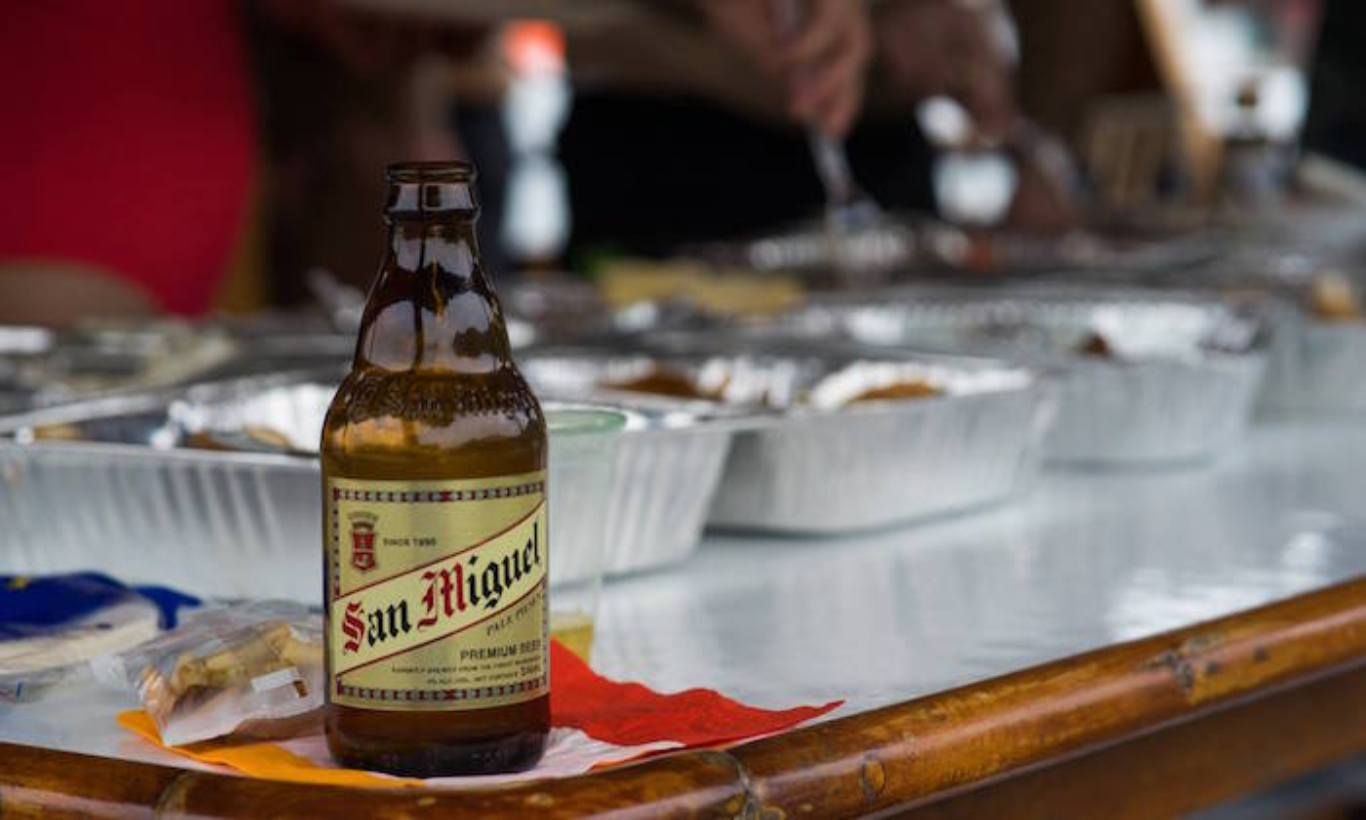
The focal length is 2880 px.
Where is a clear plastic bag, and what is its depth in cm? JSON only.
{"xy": [227, 672], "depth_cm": 92.9}
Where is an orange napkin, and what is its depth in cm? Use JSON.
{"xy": [570, 711], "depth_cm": 95.3}
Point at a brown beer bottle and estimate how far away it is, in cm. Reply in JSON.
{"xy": [434, 508], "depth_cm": 86.7}
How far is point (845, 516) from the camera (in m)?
1.329
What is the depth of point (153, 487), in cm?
115.3
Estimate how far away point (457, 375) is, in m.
0.883
